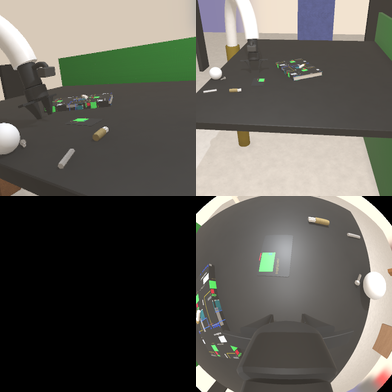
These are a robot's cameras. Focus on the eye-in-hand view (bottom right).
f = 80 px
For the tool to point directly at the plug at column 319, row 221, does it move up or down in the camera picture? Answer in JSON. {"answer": "up"}
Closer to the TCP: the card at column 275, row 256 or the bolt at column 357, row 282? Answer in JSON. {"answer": "card"}
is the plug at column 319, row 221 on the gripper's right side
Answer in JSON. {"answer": true}
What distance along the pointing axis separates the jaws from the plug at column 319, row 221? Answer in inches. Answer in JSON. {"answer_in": 2.0}
